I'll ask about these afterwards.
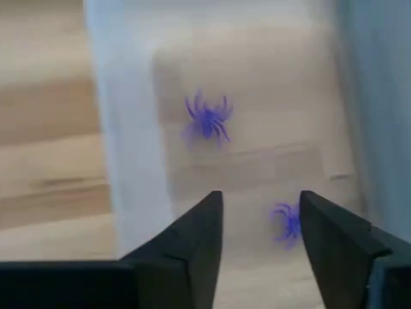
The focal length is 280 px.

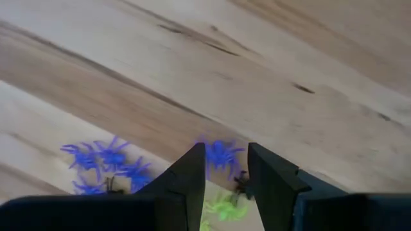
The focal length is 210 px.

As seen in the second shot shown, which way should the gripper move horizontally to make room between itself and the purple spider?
right

